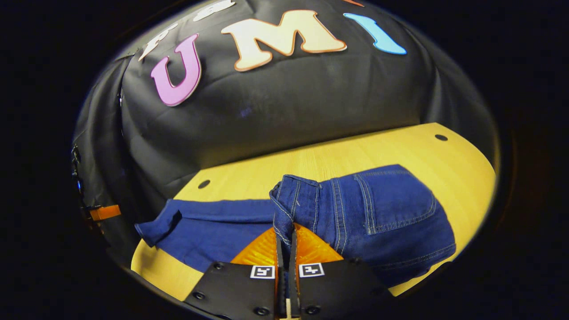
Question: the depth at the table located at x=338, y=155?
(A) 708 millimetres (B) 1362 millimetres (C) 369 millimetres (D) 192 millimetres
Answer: C

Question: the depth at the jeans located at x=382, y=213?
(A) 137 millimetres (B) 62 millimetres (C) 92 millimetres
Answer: A

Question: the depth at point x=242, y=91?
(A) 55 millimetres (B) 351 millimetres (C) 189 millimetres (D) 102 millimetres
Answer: B

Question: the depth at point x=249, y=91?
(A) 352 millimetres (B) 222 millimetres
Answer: A

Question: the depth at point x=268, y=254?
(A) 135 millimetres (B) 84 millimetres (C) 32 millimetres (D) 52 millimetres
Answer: B

